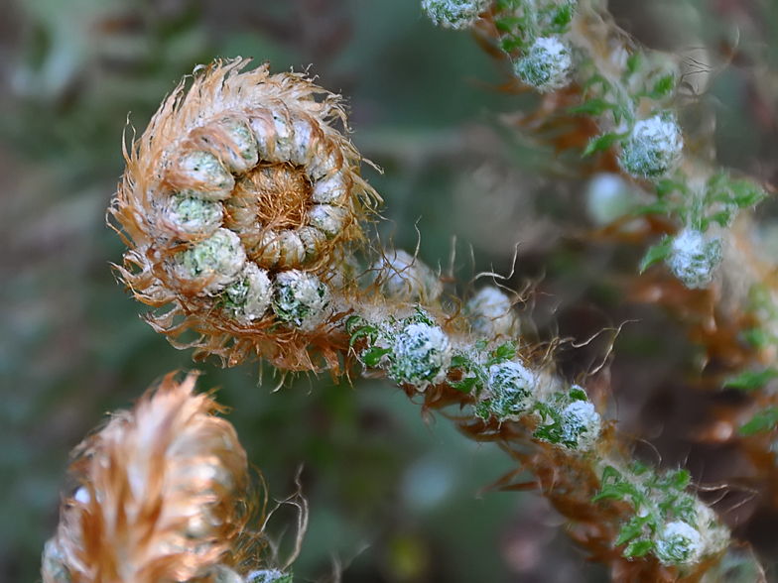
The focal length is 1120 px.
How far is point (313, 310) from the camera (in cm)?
9.2
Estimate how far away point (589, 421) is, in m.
0.095
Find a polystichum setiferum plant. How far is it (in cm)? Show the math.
Location: (314, 307)
Edges: (145, 134), (711, 560)
Size in pixels = sqrt((711 - 145)^2 + (560 - 134)^2) = 708 px
True size: about 6.0 cm
Depth = focal length * true size / size in pixels = 1120 * 6.0 / 708 = 9.5 cm
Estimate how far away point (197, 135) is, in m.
0.091
